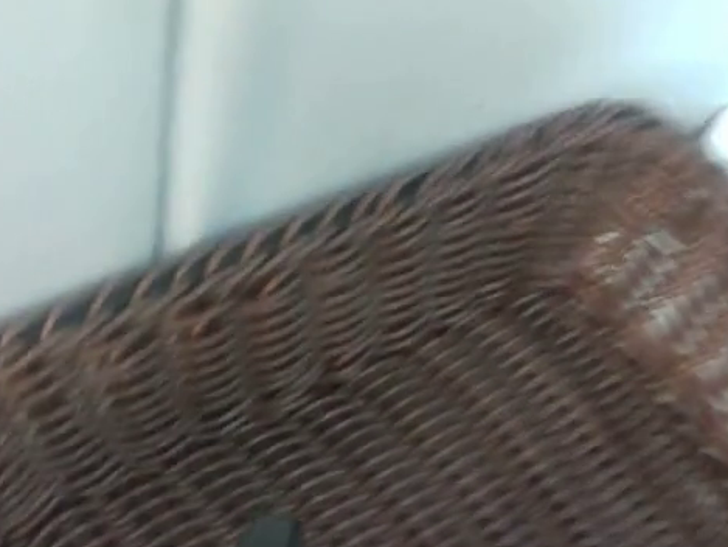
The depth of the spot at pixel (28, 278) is 23.3 cm.
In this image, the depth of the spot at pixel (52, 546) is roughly 26.6 cm.
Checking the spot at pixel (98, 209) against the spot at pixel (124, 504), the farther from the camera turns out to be the spot at pixel (124, 504).
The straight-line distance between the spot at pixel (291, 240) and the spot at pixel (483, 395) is 9.7 cm.
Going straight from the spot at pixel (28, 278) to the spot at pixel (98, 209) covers 2.6 cm.
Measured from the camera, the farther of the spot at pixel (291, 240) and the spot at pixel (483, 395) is the spot at pixel (483, 395).
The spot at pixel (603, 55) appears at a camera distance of 32.8 cm.
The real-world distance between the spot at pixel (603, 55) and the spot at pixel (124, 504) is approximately 21.3 cm.
